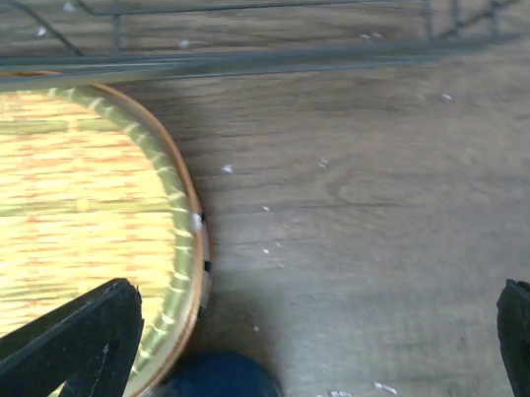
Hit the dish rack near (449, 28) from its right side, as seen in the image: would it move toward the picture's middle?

yes

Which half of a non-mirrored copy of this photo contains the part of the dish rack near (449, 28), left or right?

right

